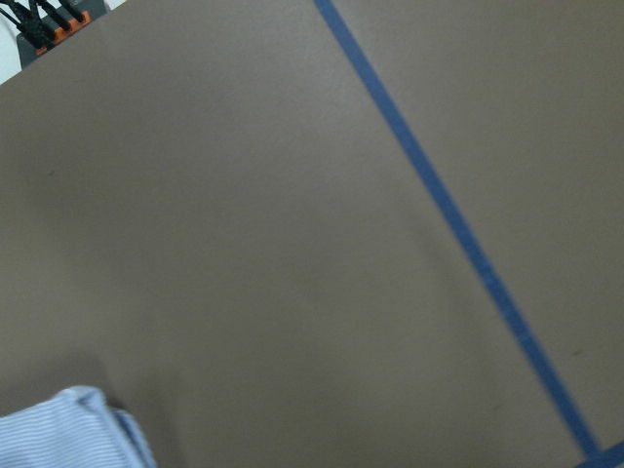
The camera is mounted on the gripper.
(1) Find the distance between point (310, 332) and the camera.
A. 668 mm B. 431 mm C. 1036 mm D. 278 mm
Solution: D
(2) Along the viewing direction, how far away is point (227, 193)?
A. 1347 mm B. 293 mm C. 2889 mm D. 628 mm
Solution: B
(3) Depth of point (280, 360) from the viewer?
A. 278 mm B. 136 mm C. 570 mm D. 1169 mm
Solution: A
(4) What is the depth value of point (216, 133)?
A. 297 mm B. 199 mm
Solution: A
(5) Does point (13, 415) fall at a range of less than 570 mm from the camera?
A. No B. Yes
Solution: B
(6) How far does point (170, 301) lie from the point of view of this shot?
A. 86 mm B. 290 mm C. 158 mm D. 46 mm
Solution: B
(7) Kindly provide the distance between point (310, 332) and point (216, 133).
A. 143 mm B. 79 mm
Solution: A
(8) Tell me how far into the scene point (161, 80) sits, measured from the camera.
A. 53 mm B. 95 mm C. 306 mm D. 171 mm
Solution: C
